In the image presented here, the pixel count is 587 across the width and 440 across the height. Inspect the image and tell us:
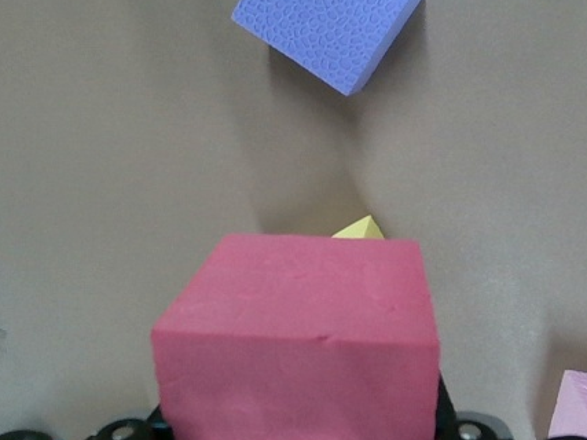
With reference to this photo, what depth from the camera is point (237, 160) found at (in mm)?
306

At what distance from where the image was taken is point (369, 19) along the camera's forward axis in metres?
0.21

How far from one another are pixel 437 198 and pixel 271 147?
0.10m

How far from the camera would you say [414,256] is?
0.15 metres

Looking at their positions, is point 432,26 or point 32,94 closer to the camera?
point 432,26

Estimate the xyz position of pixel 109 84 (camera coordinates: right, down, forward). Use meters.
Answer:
(-0.104, -0.077, 0.311)

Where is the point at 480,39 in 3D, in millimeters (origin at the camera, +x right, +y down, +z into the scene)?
(95, -92, 261)

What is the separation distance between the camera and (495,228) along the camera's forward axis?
28.4 cm

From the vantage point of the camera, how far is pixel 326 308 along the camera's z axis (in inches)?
4.77

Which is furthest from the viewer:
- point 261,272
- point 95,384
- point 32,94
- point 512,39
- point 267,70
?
point 95,384

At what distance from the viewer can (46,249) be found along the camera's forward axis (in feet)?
1.14

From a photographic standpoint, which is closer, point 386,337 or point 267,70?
point 386,337

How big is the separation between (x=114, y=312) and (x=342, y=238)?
23.1 cm

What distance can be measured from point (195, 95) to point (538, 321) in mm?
232

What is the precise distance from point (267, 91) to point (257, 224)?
0.251 ft

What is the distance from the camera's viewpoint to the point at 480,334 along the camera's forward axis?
0.992 feet

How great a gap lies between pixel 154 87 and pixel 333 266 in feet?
0.67

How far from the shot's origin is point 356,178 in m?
0.29

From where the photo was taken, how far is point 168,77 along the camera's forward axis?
0.30 meters

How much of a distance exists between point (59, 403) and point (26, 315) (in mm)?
65

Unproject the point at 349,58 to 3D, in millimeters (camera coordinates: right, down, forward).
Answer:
(24, -68, 219)

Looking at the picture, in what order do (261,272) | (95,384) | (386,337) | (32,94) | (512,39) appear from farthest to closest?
(95,384), (32,94), (512,39), (261,272), (386,337)

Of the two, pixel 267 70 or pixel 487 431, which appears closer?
pixel 487 431
